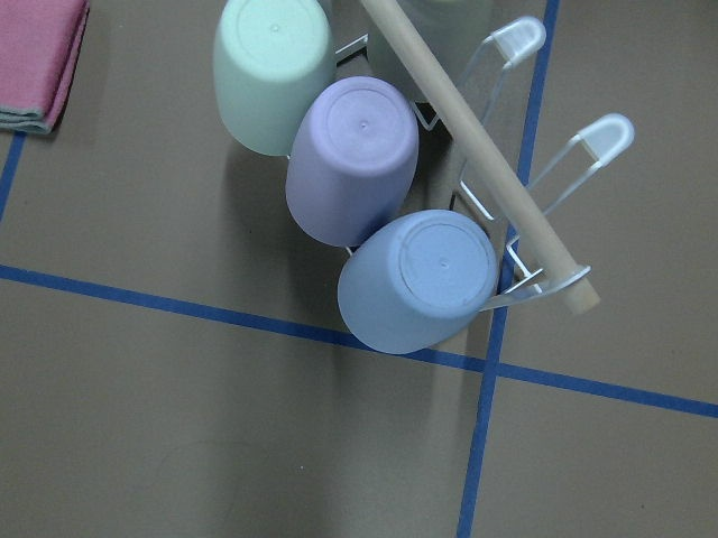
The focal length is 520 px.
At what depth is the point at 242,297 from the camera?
1.306 feet

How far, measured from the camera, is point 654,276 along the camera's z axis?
1.310 feet

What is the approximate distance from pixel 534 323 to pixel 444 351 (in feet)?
0.237

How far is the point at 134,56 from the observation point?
16.60 inches

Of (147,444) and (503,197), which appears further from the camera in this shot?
(147,444)

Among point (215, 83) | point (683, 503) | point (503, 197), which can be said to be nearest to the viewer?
point (503, 197)

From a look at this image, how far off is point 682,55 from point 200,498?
514mm

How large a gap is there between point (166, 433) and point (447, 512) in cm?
21.6

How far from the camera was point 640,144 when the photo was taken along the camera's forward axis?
0.412m

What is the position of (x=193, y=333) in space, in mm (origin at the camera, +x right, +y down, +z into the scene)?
(-126, 51, 395)

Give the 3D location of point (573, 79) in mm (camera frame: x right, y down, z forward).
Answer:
(173, -152, 418)

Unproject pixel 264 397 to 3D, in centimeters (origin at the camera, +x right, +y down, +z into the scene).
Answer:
(-7.2, 9.8, 38.9)

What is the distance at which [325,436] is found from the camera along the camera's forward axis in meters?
0.386

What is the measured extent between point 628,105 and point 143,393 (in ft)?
1.451

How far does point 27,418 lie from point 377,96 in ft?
1.153

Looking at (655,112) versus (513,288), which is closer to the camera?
(513,288)

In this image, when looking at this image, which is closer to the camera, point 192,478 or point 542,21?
point 192,478

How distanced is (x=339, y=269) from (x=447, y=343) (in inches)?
3.93

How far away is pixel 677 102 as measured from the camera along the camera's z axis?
0.416 m

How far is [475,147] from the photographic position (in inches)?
9.28

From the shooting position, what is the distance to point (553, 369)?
0.391 metres

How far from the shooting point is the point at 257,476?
0.382 metres

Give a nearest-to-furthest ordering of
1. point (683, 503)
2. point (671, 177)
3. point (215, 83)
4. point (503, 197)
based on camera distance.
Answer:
point (503, 197) < point (215, 83) < point (683, 503) < point (671, 177)
